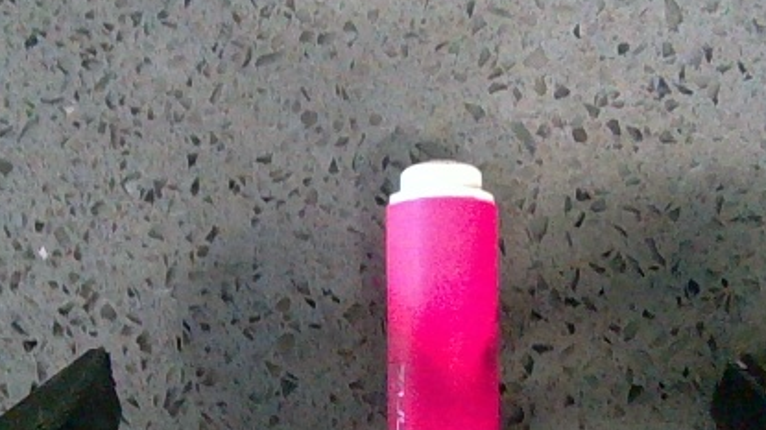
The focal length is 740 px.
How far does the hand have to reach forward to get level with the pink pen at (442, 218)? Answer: Approx. 0.3 in.
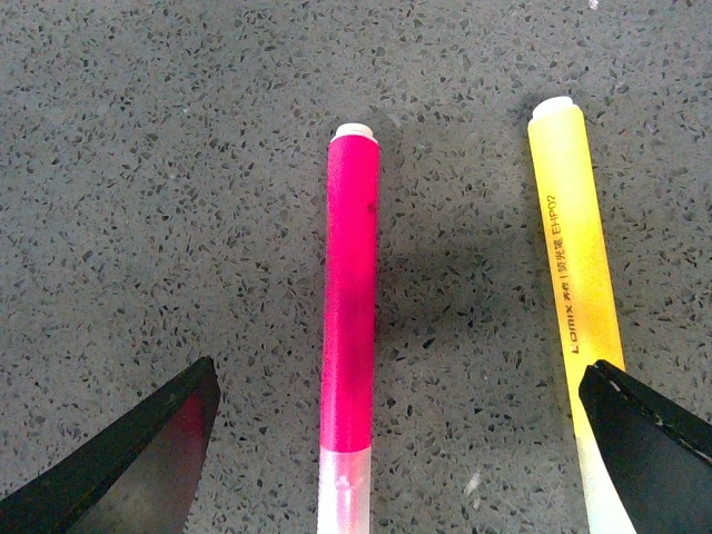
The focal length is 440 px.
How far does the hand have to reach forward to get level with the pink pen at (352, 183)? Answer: Approx. 1.9 in.
